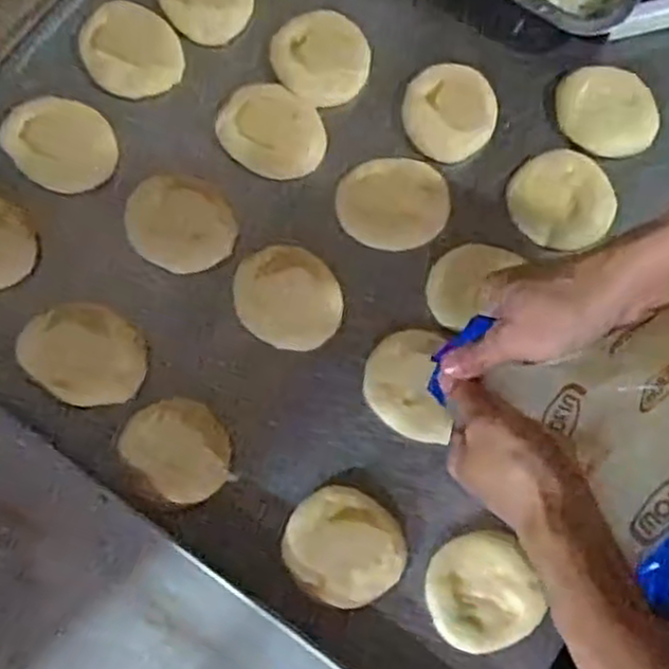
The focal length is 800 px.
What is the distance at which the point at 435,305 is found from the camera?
55.4 centimetres

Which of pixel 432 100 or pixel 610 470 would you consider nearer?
pixel 610 470

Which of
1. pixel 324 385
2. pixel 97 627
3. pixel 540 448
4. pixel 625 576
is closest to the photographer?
pixel 625 576

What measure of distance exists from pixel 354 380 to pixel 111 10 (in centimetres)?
33.3

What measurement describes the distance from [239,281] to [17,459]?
186 millimetres

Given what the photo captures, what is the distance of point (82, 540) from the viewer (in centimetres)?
50.9

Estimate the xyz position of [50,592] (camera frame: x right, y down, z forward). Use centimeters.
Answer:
(-18.0, 16.3, 50.3)

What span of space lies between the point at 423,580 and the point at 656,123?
0.371 m

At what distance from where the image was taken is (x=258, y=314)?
544 mm

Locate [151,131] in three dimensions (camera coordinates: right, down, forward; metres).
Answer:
(-0.133, -0.148, 0.584)

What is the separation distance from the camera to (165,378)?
0.545 m

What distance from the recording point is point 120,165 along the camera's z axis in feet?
1.892

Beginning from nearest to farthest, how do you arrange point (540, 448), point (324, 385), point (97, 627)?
point (540, 448) → point (97, 627) → point (324, 385)

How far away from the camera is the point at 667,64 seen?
607 millimetres

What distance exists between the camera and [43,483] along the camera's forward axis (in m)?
0.511

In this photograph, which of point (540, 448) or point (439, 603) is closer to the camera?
point (540, 448)

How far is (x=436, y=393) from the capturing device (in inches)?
20.15

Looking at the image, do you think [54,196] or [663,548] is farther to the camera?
[54,196]

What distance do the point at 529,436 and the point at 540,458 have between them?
16 mm

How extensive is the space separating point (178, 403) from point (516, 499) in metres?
0.223

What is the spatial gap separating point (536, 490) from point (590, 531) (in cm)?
3.3

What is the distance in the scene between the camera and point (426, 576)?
50.7cm

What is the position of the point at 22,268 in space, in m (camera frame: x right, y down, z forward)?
(-0.214, -0.045, 0.549)
